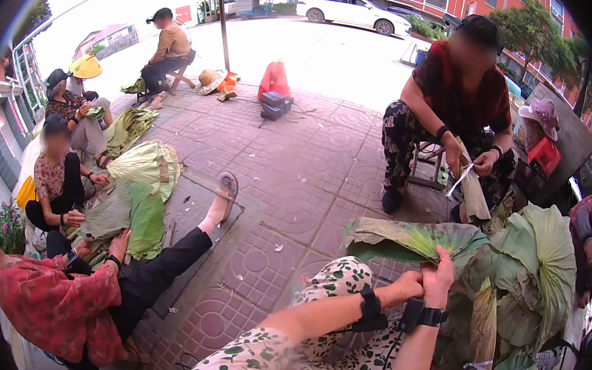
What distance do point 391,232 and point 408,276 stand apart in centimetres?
12.6

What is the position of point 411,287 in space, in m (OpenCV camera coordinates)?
(0.220, 0.192, 0.334)

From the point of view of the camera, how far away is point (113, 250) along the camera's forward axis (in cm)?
53.3

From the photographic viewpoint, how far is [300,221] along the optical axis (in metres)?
0.953

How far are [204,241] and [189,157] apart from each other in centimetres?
68.4

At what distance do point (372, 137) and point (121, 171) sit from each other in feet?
5.276

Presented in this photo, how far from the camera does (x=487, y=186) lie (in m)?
0.751

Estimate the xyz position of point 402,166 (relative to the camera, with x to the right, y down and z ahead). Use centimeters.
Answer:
(49.1, -9.0, 91.6)

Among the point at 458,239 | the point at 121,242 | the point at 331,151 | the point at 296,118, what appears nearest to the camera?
the point at 458,239

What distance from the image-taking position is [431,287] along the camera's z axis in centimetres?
33.1

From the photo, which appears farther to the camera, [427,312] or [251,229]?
[251,229]

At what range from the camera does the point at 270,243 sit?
87.6cm

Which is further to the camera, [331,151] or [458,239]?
[331,151]

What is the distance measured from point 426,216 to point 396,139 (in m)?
0.522

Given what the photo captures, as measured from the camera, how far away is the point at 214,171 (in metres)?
1.151

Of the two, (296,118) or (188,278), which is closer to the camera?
(188,278)

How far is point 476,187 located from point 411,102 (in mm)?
406

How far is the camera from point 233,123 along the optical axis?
4.909ft

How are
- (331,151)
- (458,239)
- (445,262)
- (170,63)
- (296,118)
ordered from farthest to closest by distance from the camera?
(170,63) → (296,118) → (331,151) → (458,239) → (445,262)

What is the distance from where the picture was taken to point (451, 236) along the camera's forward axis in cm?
42.8

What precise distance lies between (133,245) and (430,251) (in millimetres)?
910

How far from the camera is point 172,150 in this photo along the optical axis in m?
1.235

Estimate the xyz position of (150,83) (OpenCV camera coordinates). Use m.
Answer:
(-1.622, -1.177, 1.824)
